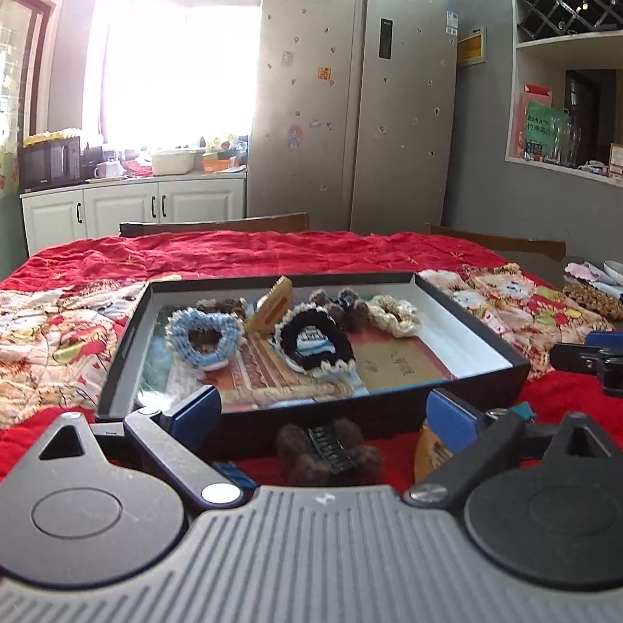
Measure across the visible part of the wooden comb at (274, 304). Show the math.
Physical span ≈ 6.0 cm
Edges: (254, 333), (291, 281)
Apparent span = sqrt((291 - 254)^2 + (333 - 281)^2) = 64 px
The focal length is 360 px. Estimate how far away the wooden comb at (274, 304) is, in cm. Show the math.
Distance = focal length * physical span / apparent span = 360 * 6.0 / 64 = 33.8 cm
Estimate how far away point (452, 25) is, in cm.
124.7
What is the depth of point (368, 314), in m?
0.359
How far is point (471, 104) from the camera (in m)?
1.401
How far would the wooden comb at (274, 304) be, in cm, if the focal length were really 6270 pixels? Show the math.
Distance = focal length * physical span / apparent span = 6270 * 6.0 / 64 = 587.8 cm
